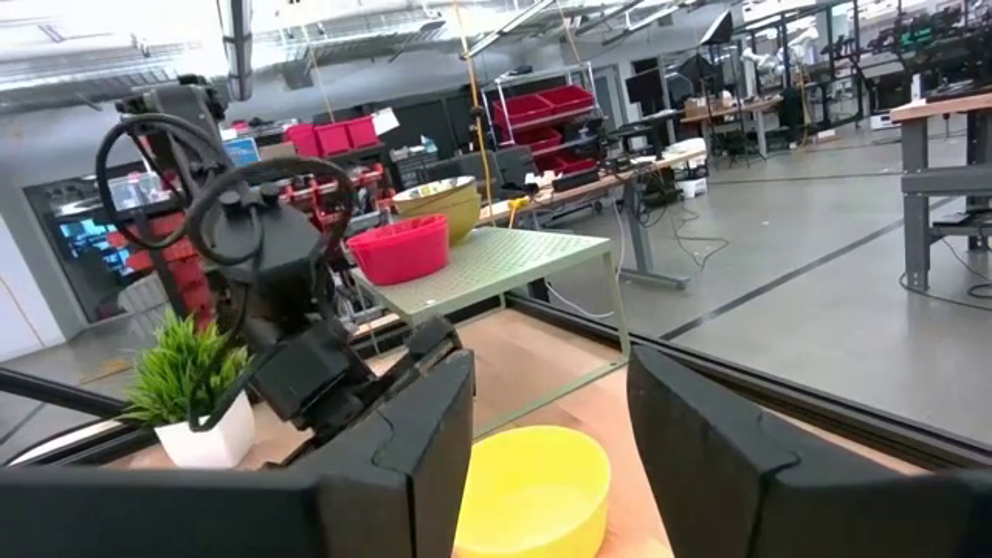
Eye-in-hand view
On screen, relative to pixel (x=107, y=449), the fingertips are higher.
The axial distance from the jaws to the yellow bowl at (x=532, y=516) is 175 mm.
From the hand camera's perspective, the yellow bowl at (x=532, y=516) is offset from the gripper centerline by 224 mm down.
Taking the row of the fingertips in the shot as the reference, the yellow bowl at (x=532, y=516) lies below it.
